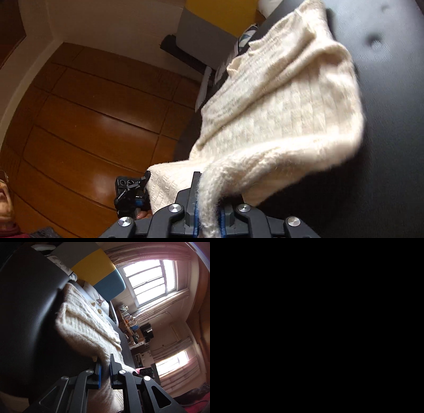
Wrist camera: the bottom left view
Where along the depth axis is the deer-print pillow @ column 94, row 296, counting from the camera?
=> 83.3 cm
Estimate how far from the lens the point at column 147, row 347 is.
=> 284.1 cm
How far into the scene is the point at column 97, row 297, counting from the camera?
=> 86.8 cm
The point at column 160, row 342 and the point at column 60, row 294: which one is nearer to the camera?
=> The point at column 60, row 294
Need the farther of the point at column 80, row 279 and the point at column 139, row 307 from the camera.
=> The point at column 139, row 307
